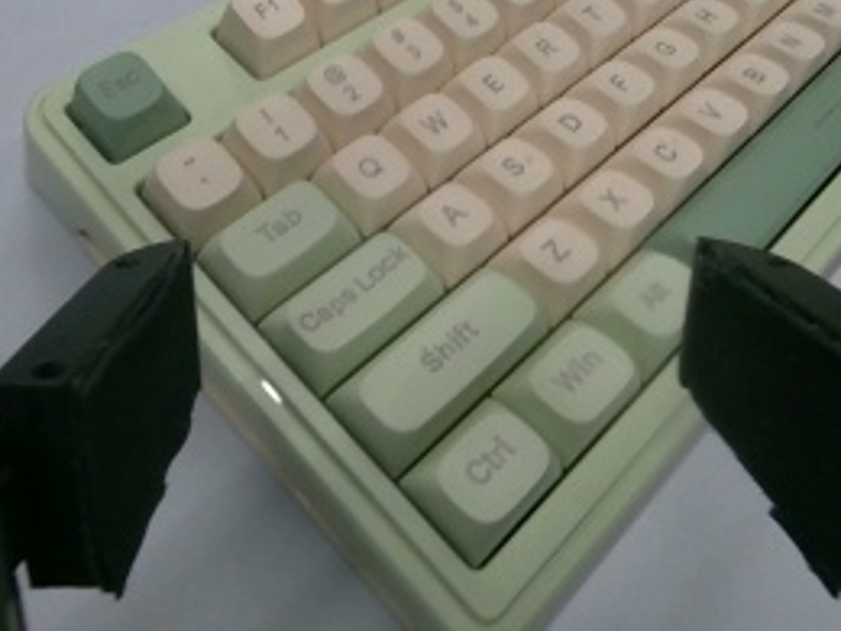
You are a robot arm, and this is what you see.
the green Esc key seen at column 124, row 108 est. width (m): 0.02
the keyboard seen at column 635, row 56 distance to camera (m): 0.17
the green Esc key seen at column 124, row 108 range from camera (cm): 14
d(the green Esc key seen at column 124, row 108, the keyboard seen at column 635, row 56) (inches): 5
